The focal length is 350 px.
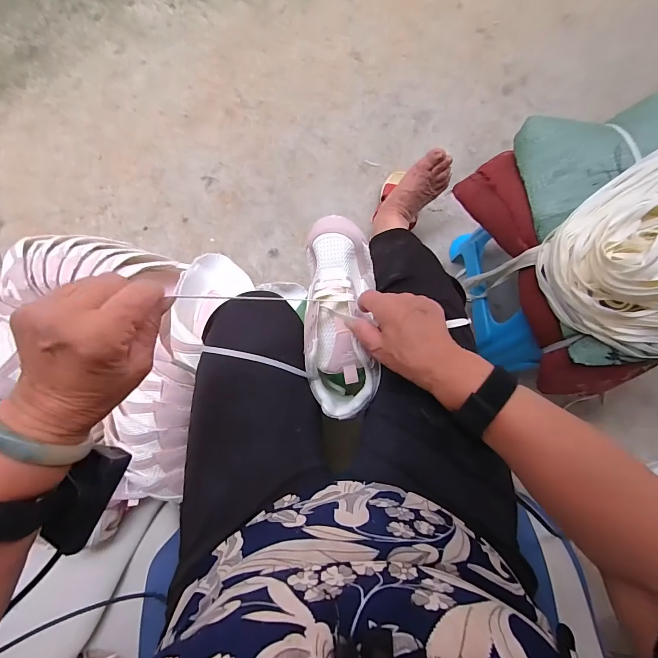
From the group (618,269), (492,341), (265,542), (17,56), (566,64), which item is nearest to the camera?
(265,542)

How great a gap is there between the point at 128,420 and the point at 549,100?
1067 mm

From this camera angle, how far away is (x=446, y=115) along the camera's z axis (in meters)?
0.85

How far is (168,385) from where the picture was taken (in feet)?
1.67

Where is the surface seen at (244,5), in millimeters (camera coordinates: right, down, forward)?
(-223, -850, 926)

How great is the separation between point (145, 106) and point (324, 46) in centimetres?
47.4

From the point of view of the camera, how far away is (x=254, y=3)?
92.8 cm

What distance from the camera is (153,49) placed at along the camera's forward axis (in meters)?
0.90

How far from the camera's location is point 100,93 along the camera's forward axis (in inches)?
34.97

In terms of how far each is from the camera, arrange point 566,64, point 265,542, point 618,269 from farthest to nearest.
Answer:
1. point 566,64
2. point 618,269
3. point 265,542

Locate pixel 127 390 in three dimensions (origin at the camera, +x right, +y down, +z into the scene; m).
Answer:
(-0.136, 0.041, 0.238)

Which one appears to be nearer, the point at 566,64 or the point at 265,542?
the point at 265,542

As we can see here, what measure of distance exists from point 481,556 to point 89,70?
1280 mm

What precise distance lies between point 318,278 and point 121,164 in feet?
2.49

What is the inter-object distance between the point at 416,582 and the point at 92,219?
972 mm

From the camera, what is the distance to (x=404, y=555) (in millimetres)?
270

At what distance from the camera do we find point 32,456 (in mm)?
204

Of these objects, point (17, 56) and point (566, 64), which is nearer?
point (566, 64)

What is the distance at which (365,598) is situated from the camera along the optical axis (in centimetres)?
21.4

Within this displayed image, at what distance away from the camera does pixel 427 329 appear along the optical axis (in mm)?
319

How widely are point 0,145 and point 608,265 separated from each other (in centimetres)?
127.0

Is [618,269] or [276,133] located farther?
[276,133]

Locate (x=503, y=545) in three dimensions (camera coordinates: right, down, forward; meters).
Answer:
(0.165, 0.204, 0.332)
